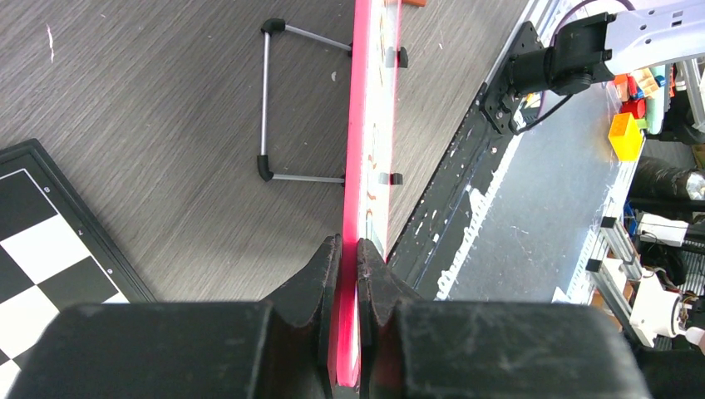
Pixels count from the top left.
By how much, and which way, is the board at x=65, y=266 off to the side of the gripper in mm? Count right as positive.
-201
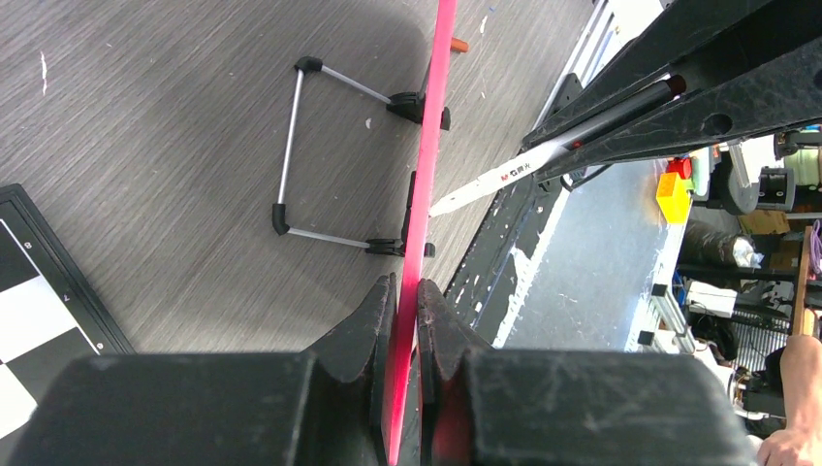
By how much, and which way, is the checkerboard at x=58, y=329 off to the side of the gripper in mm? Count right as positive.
-204
